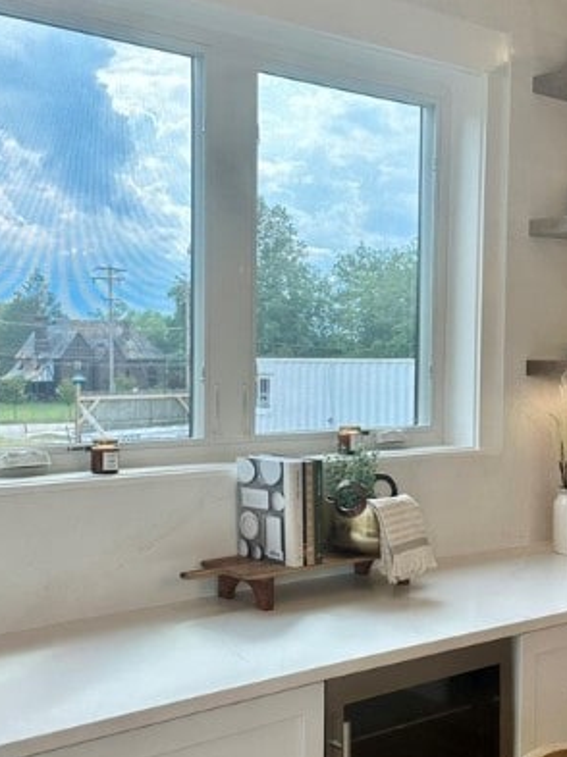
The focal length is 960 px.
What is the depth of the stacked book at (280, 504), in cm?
223.2
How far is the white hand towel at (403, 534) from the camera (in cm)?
234.4
